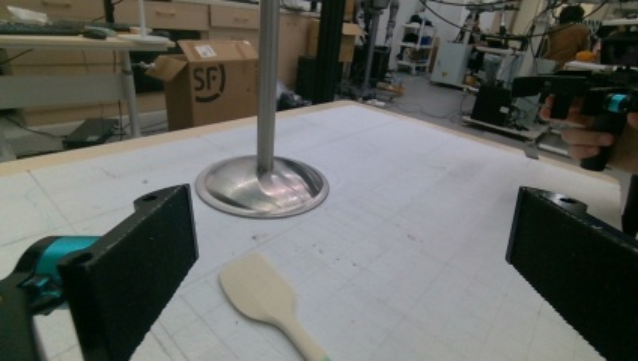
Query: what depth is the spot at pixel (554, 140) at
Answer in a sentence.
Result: The spot at pixel (554, 140) lies at roughly 118.0 in from the camera.
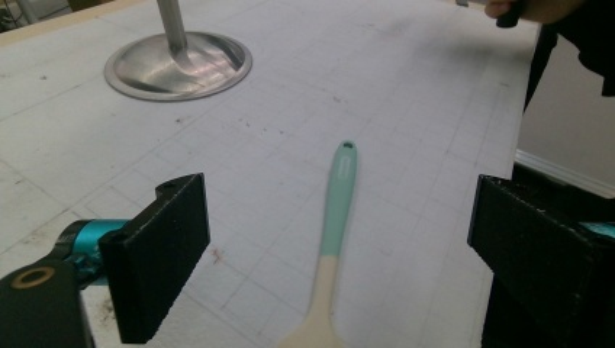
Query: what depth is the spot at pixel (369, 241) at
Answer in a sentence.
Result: The spot at pixel (369, 241) lies at roughly 7.9 in from the camera.
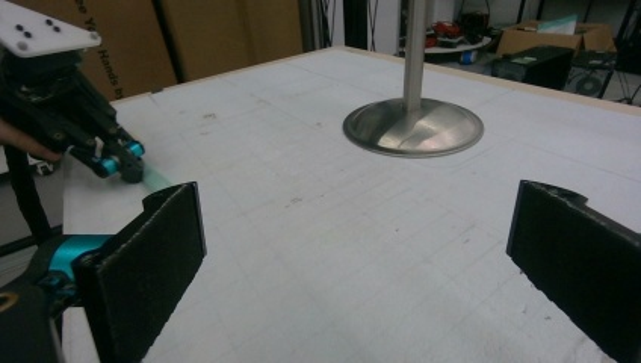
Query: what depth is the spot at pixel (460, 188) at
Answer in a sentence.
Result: The spot at pixel (460, 188) lies at roughly 10.0 in from the camera.
